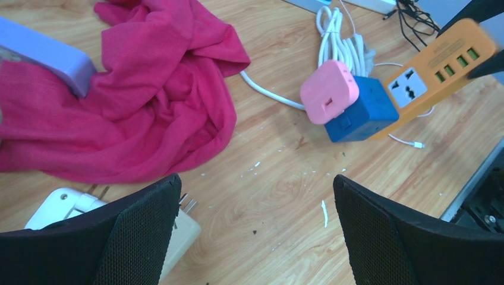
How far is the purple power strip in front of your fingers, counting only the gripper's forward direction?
161 mm
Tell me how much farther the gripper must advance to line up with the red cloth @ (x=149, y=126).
118 mm
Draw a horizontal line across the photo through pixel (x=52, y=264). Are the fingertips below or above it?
above
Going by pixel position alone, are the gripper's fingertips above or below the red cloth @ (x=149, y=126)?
below
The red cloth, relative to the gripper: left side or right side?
left
